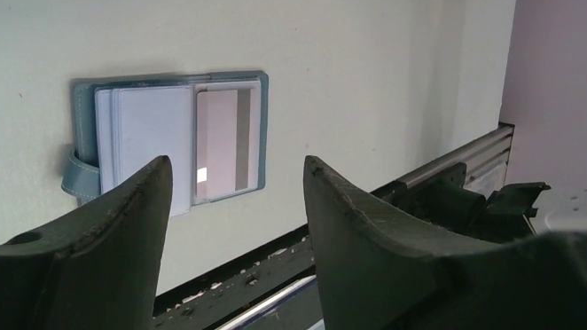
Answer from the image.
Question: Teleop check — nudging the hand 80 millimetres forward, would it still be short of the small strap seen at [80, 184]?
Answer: nope

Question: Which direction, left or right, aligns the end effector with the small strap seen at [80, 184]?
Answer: left

